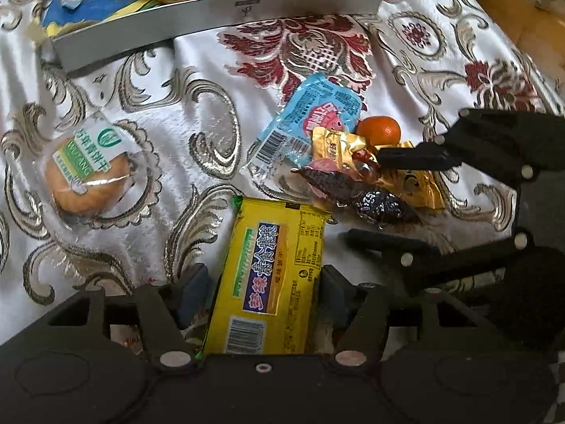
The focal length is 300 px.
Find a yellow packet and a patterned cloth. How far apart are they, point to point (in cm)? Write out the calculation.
Yellow packet: pixel (268, 287), depth ≈ 13.7 cm
Patterned cloth: pixel (194, 99), depth ≈ 18.1 cm
Gap in the image plane ≈ 11.6 cm
Depth gap = 18.1 - 13.7 = 4.4 cm
Distance = √(gap in the image plane² + depth gap²) = √(11.6² + 4.4²) = 12.4 cm
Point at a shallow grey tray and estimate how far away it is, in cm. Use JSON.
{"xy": [101, 41], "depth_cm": 18.4}
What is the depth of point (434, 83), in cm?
26.5
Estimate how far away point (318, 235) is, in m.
0.156
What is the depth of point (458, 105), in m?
0.252
